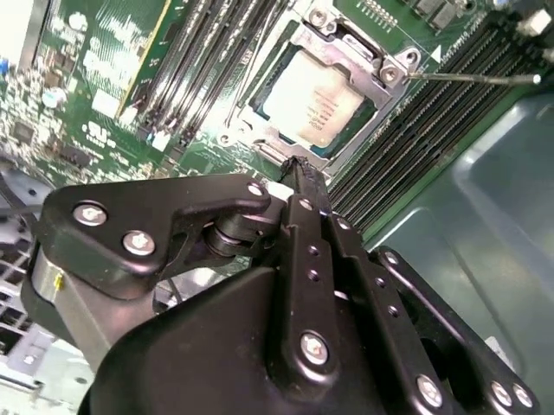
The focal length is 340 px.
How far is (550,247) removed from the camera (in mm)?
135

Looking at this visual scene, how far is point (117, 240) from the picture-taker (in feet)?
0.231

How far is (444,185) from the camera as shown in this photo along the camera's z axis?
20.5cm

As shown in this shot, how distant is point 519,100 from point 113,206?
0.208 meters

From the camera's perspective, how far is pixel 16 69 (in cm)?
18.5

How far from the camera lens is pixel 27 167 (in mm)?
219

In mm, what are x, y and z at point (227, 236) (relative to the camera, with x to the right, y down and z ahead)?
(-16, 11, 116)

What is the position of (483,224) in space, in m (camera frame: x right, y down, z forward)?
(0.102, 0.010, 0.167)

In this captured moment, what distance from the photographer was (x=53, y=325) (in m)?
0.082

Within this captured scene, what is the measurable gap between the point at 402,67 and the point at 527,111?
73 mm

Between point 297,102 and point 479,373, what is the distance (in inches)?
5.63

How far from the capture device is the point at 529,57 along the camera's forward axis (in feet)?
0.556

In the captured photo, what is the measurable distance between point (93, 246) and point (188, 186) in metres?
0.038

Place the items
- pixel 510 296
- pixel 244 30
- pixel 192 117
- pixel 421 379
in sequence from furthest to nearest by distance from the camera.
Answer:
pixel 192 117, pixel 244 30, pixel 510 296, pixel 421 379

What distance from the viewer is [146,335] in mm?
61

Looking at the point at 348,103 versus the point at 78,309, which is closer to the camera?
the point at 78,309

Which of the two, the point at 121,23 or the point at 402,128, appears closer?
the point at 121,23
